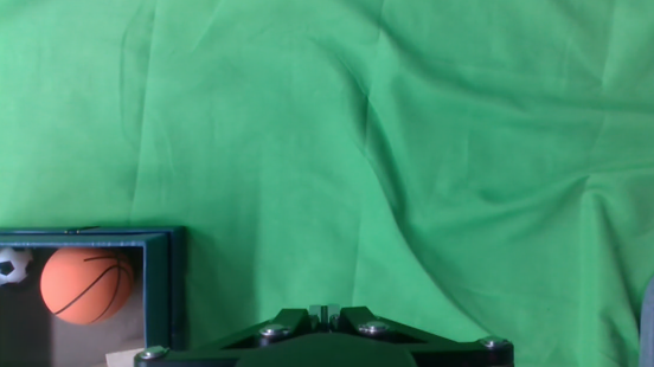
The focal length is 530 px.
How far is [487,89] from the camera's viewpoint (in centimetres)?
42.2

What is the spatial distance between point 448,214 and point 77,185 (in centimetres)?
29.4

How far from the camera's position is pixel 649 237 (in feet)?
1.389

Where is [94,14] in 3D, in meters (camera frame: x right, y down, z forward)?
(-0.184, -0.134, 0.424)

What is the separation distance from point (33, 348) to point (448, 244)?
33.4cm

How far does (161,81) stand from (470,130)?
0.249 metres

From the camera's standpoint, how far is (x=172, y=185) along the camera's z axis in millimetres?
427

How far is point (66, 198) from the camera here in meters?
0.427

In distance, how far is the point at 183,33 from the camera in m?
0.424

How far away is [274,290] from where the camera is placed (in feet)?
1.403

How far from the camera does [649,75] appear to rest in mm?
420

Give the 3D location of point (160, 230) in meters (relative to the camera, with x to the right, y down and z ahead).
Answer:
(-0.126, 0.035, 0.409)

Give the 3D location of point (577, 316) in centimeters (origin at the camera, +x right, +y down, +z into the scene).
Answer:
(19.8, 10.5, 42.5)

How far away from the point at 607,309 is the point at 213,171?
1.075 ft

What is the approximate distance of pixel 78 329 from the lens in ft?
1.397

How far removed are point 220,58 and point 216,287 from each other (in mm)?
181

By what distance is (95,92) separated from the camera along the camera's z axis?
1.396 feet

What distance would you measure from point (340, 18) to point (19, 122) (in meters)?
0.267
